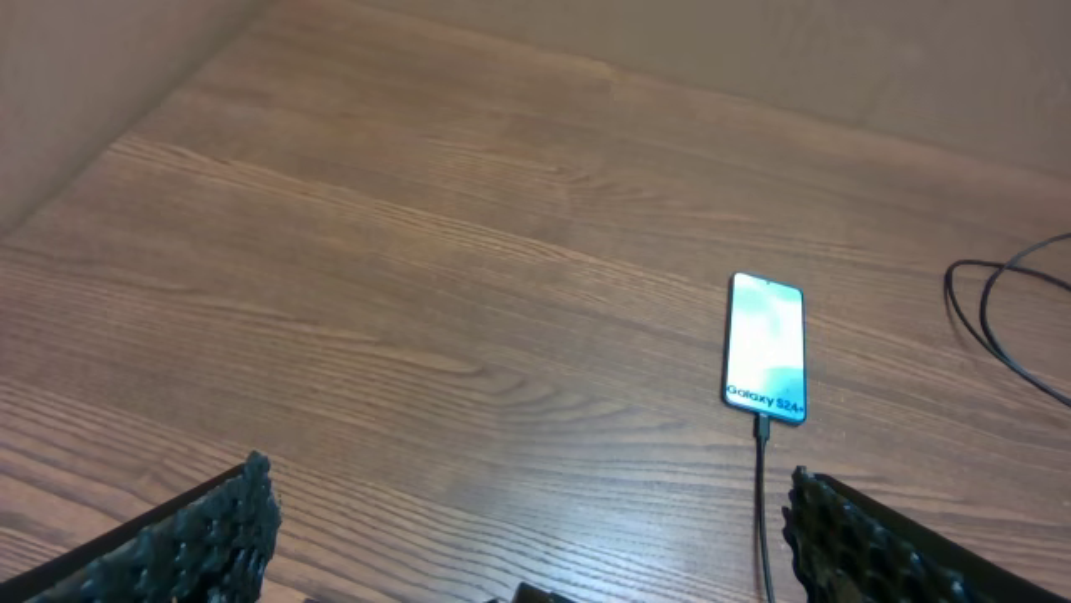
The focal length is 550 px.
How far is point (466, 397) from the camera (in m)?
0.465
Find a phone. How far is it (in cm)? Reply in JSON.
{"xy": [763, 387], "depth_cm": 49.7}
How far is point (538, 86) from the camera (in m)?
0.734
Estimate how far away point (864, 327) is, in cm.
56.2
